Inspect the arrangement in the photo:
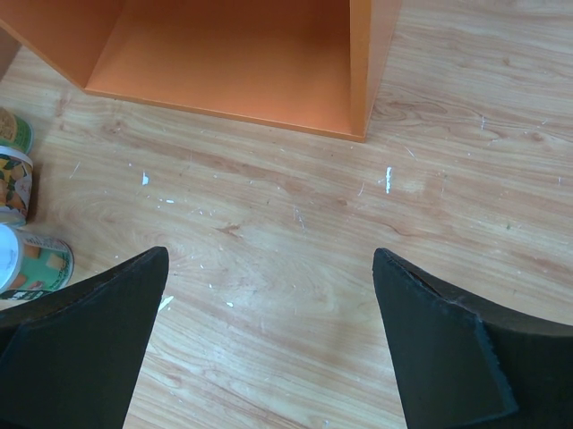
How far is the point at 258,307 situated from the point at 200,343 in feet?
0.20

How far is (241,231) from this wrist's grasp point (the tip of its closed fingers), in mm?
193

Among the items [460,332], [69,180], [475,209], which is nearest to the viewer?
[460,332]

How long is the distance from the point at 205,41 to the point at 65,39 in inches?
5.89

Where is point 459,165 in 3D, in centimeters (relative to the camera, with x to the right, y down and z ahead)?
(16.0, -4.2, 31.6)

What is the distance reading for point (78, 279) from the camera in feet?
1.18

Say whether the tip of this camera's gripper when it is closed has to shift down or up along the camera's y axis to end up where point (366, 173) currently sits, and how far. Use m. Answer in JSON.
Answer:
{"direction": "up", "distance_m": 0.056}

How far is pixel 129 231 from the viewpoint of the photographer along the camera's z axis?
1.189 ft

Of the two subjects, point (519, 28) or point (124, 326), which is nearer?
point (124, 326)

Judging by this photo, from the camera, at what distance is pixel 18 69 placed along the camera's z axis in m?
0.46

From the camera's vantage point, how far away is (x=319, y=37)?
369 millimetres

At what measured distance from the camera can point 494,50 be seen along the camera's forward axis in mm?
340

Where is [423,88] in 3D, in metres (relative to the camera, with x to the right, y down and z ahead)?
(0.139, -0.123, 0.343)

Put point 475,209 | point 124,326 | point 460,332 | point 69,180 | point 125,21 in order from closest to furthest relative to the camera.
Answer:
point 460,332 < point 124,326 < point 475,209 < point 69,180 < point 125,21

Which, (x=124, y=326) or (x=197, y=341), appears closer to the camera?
(x=124, y=326)

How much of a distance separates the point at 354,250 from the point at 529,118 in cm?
20.1

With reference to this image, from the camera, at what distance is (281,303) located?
12.32 inches

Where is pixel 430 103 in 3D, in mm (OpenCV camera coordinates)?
(143, -107, 338)

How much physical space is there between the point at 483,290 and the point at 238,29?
36.4 centimetres

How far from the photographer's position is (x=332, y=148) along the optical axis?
13.54 inches

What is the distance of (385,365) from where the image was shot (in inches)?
11.16

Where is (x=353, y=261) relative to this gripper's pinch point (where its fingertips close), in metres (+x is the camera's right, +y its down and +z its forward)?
(0.068, 0.024, 0.162)

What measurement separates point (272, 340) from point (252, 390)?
0.144 ft

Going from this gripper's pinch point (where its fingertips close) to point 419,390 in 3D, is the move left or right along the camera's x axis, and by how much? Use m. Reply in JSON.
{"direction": "right", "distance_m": 0.045}

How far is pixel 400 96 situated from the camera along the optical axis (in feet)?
1.13

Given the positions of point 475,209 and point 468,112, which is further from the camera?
point 468,112
